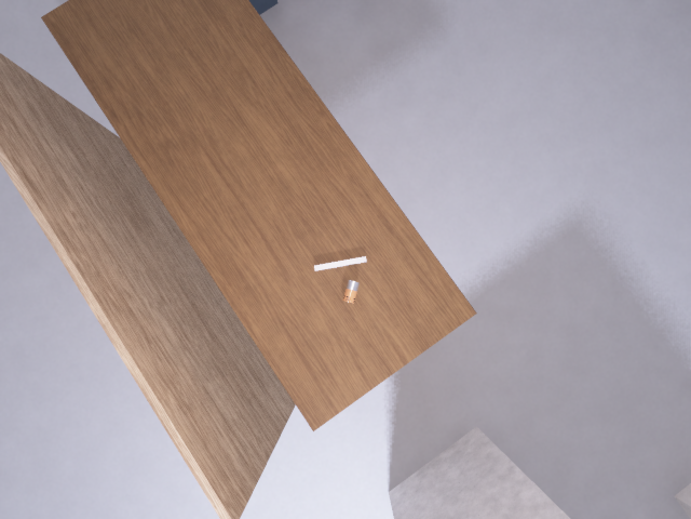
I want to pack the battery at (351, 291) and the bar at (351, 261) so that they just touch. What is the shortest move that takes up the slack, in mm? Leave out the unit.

43

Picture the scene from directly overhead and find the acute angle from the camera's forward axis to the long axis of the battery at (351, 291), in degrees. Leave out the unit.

19

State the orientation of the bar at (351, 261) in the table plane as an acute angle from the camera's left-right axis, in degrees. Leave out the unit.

10

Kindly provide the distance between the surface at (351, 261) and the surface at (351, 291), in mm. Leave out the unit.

89

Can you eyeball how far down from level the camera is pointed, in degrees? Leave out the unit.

84

